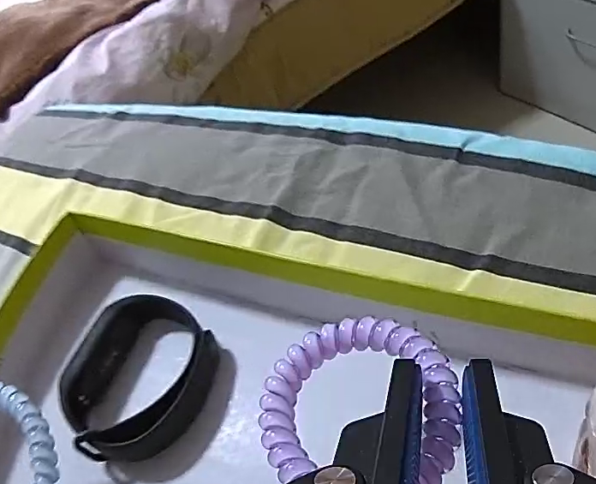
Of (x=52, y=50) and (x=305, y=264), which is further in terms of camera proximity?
(x=52, y=50)

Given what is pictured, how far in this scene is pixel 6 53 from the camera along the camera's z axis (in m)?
0.580

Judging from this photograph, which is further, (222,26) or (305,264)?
(222,26)

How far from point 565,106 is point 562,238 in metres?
0.835

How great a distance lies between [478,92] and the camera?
0.988m

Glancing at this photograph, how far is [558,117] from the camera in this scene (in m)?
0.901

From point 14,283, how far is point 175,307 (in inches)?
2.99

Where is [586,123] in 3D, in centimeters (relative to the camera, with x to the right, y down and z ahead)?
(52.8, -22.8, 86.1)

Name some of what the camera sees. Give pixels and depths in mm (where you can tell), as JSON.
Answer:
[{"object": "light blue coil bracelet", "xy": [13, 478]}, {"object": "purple coil bracelet", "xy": [291, 398]}, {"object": "black wristband", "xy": [140, 385], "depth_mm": 190}]

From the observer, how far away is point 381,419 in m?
0.096

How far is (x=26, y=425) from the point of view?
0.145 m

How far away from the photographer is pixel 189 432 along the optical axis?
0.566ft

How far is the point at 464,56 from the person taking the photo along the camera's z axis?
3.435ft

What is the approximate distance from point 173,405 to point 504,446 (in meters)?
0.115

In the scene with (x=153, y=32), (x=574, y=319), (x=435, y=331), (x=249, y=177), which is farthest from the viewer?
(x=153, y=32)

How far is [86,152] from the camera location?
0.997 feet

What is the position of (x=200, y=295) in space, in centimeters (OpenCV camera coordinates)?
(-3.9, 2.1, 20.7)

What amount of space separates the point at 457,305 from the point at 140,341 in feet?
0.408
